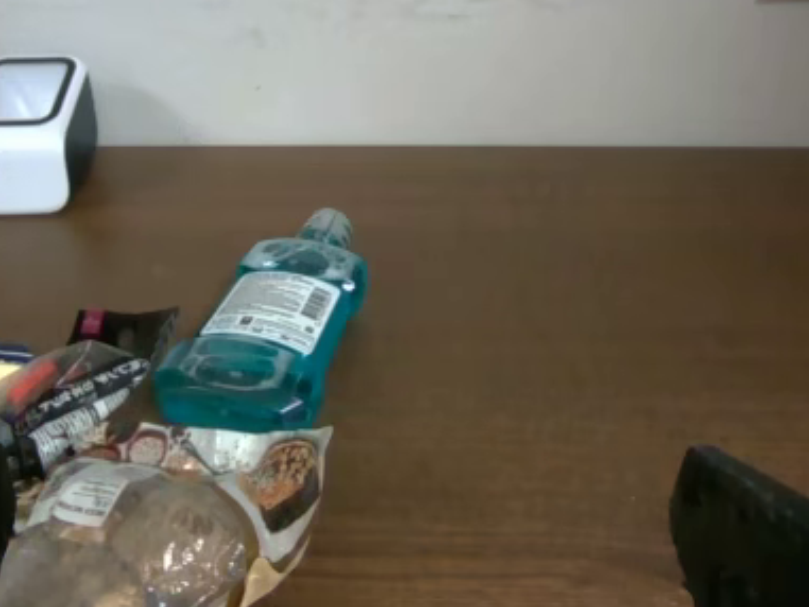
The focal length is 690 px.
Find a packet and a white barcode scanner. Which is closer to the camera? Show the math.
Packet: at (168, 521), depth ≈ 24.5 cm
White barcode scanner: at (18, 151), depth ≈ 49.6 cm
Compare the depths: 24.5 < 49.6
Closer to the camera: packet
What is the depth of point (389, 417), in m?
0.339
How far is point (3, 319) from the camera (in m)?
0.410
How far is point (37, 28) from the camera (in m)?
0.590
